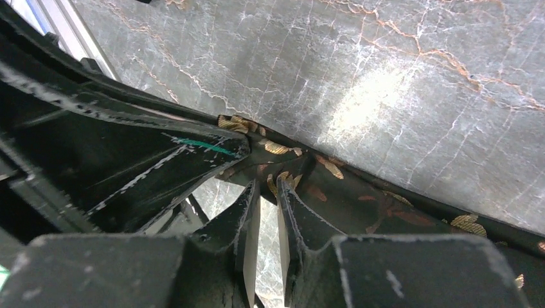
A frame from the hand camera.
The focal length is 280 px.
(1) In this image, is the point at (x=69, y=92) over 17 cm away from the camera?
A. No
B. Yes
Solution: A
